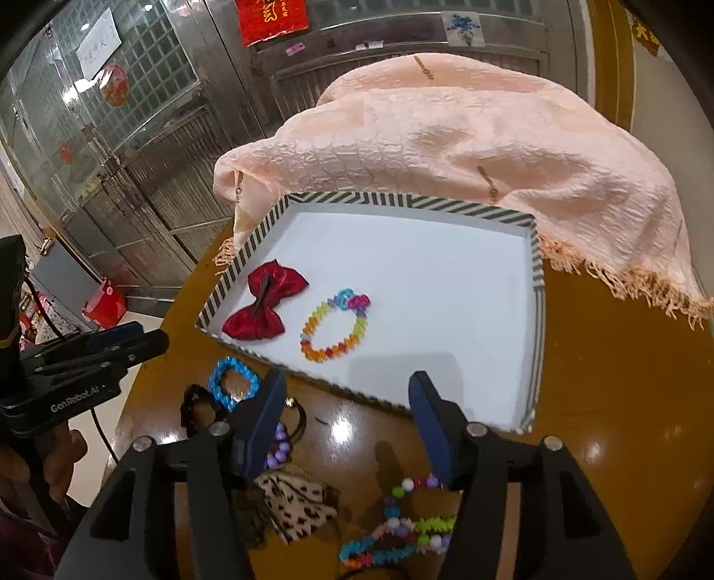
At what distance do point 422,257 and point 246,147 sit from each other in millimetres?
312

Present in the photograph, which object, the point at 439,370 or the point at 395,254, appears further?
the point at 395,254

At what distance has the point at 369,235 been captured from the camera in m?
0.322

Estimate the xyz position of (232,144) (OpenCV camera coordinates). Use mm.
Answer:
(-330, -469, 652)

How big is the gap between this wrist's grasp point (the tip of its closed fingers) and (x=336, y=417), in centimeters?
10.4

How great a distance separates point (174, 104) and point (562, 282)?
98.7 cm

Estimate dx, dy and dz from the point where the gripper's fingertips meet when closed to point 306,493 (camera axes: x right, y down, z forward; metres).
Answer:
(-0.029, 0.100, 0.033)

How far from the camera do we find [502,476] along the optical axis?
52mm

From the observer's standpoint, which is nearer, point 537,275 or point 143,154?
point 537,275

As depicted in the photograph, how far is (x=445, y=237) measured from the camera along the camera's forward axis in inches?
11.45

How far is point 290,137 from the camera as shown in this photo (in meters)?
0.319

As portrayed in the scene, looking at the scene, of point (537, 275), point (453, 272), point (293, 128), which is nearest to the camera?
point (537, 275)

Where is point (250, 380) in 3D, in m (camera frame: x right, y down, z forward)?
(-0.093, 0.074, 0.249)

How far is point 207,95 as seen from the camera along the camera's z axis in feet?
1.669

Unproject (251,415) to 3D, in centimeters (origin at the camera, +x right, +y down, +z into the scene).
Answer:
(-3.2, 3.7, 8.4)

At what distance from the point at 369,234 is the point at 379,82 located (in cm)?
34.4

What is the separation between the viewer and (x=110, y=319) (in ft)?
5.826

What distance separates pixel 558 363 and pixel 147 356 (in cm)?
33.1

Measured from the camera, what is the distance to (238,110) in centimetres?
55.0

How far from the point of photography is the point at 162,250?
4.017ft

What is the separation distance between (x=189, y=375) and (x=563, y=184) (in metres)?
0.488

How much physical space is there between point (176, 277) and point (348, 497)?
5.498 ft

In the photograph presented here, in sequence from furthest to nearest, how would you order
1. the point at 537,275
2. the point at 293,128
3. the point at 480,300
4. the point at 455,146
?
1. the point at 293,128
2. the point at 455,146
3. the point at 480,300
4. the point at 537,275

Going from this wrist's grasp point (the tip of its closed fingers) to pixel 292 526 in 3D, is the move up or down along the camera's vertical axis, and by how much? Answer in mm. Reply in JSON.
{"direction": "down", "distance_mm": 108}

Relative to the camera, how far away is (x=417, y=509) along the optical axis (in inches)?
6.13

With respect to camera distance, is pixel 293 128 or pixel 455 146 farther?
pixel 293 128

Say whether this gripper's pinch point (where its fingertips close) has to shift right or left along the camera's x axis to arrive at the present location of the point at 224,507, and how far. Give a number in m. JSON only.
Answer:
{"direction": "left", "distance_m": 0.029}
